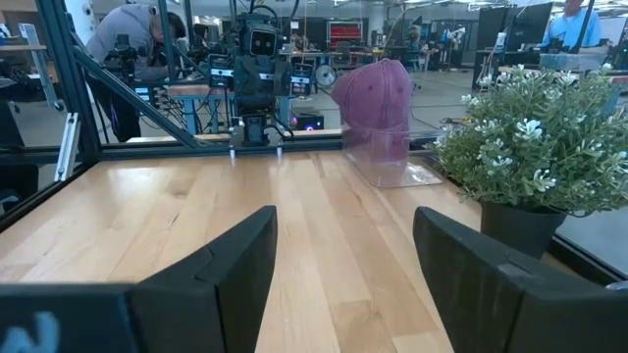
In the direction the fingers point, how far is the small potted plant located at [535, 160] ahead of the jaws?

18.6 cm ahead.

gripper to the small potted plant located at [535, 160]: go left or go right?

I'd say right.

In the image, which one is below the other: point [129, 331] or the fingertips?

In the image, point [129, 331] is below the fingertips.

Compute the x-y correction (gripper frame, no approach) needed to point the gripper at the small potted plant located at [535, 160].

It's 19.5 cm right and 3.3 cm down in the gripper's frame.

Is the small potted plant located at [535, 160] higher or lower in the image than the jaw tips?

In the image, the small potted plant located at [535, 160] appears higher than the jaw tips.

